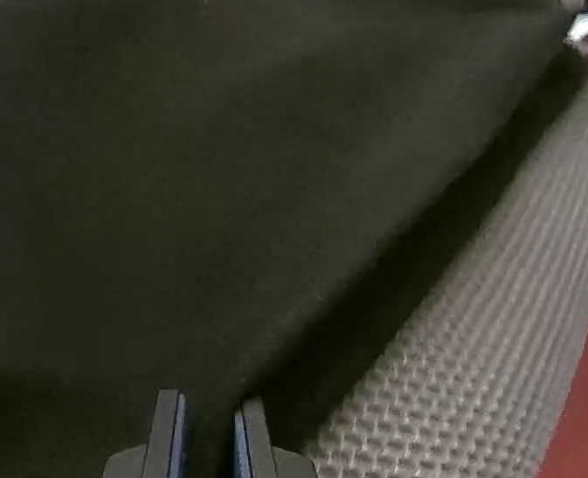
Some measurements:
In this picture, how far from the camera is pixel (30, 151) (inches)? Estimated at 6.0 inches.
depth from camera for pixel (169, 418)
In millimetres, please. Close to 99 millimetres.
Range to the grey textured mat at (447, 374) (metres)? 0.165 metres or so.
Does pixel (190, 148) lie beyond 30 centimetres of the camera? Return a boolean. False
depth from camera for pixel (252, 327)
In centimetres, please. That's 14.0 centimetres.
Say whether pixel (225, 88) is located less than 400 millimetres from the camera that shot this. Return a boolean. True
